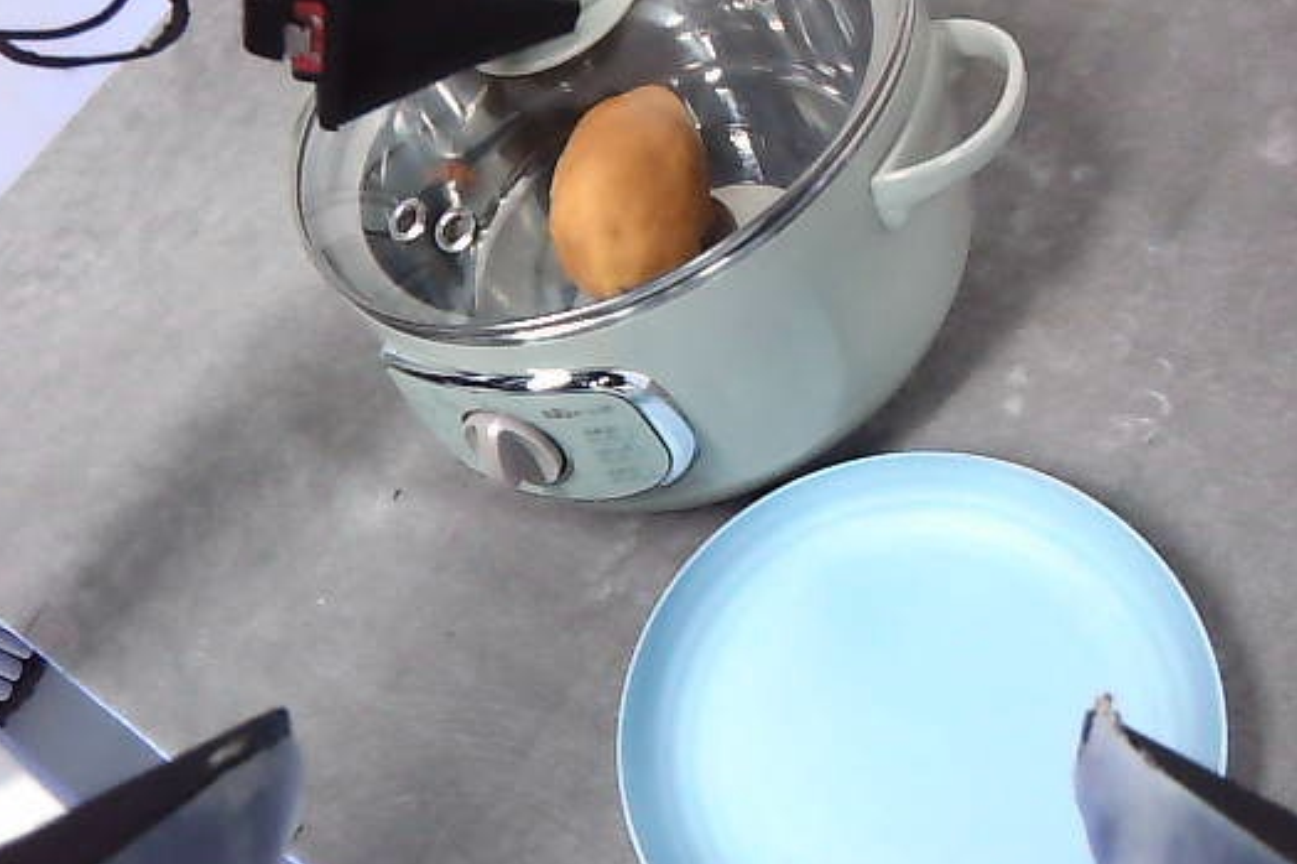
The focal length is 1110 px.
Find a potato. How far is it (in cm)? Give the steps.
Location: (632, 189)
Endpoints: (549, 222), (705, 157)
Size in the image = √((705 - 549)² + (222 - 157)²) = 169 px
Real size ≈ 6.7 cm
Distance from the camera = focal length × real size / size in the image = 1110 × 6.7 / 169 = 44.0 cm
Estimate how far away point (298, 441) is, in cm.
57.1
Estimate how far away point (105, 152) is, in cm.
77.0
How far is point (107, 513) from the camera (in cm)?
59.5
